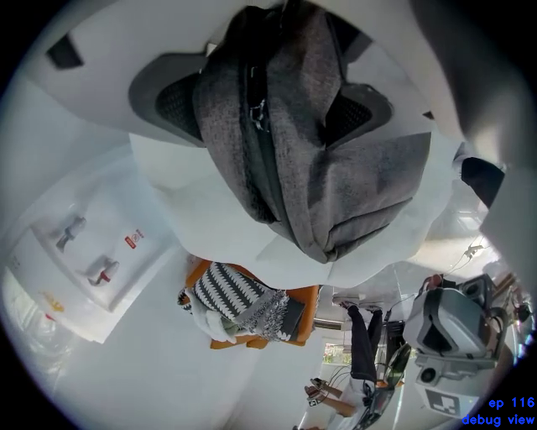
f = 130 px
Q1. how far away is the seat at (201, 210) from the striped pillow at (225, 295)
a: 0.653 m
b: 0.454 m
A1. b

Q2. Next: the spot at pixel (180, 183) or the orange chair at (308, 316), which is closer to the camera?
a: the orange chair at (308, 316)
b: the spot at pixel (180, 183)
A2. b

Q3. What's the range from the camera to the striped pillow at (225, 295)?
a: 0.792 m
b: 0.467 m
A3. b

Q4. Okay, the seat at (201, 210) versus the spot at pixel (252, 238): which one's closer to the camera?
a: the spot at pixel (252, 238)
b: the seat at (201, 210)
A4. b

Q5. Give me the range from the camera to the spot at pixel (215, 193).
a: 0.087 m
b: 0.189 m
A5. b

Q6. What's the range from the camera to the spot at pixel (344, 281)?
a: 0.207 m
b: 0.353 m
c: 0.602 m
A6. b

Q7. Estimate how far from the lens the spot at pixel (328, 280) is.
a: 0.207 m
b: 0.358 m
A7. b

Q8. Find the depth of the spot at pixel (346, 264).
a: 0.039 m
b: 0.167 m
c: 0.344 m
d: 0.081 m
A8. c

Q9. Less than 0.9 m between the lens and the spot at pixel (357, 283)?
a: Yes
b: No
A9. a

